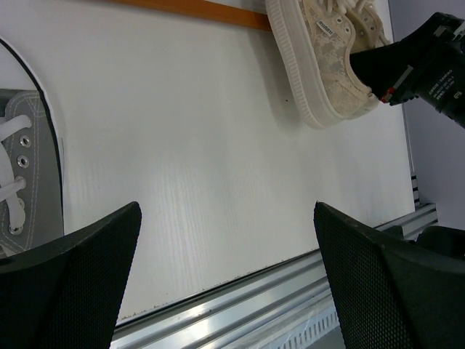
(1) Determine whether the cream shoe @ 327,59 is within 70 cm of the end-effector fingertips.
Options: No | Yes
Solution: Yes
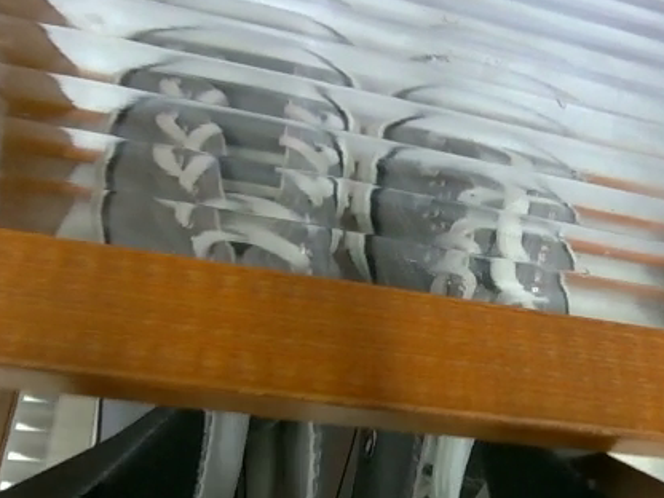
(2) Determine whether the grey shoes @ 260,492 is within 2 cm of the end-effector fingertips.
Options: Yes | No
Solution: No
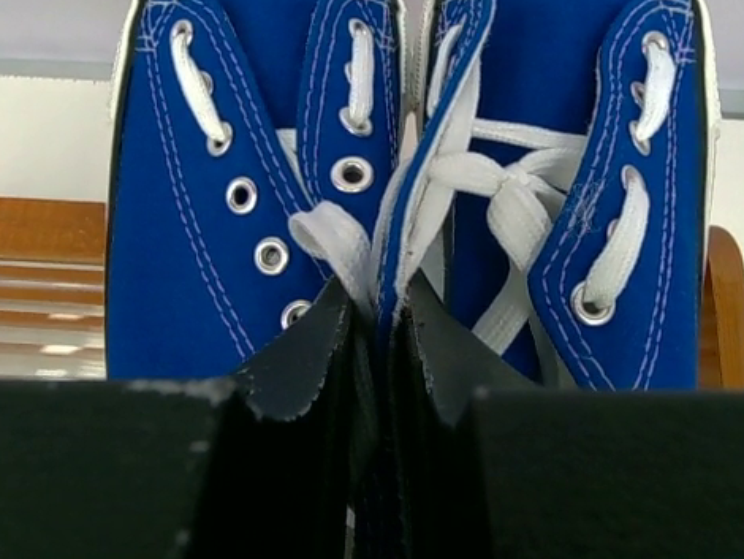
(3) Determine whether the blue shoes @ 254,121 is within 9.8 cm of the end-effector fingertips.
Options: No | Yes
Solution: Yes
